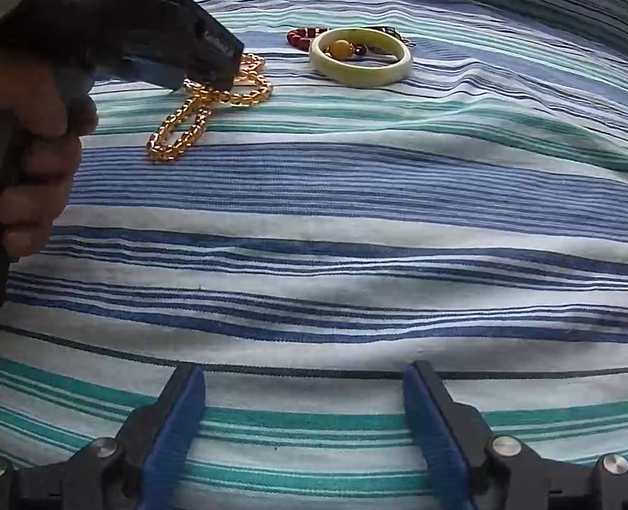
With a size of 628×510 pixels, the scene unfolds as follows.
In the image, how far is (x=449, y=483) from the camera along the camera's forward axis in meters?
0.074

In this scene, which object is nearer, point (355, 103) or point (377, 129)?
point (377, 129)

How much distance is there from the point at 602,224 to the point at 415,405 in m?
0.148

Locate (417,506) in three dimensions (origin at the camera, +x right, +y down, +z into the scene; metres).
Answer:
(0.029, 0.069, 0.092)

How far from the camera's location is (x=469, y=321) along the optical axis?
13.1 centimetres

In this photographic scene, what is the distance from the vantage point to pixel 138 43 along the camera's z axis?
0.113m

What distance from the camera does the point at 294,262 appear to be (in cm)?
15.0

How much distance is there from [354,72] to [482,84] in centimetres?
9.6

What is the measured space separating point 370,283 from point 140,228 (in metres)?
0.099

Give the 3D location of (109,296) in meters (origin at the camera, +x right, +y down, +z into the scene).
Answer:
(-0.078, 0.016, 0.137)

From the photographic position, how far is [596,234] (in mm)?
161

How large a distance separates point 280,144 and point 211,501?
164mm

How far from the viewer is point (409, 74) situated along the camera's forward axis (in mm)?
261

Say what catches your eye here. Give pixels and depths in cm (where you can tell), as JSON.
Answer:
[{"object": "red bead bracelet", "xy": [301, 36]}, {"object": "necklace", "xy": [204, 106]}, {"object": "bed", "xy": [437, 236], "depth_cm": 15.8}, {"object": "pale green bangle", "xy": [360, 57]}]

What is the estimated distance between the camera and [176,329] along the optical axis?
129 millimetres

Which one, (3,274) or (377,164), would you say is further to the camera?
(377,164)

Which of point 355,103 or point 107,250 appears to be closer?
point 107,250

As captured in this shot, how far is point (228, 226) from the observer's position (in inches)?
6.35
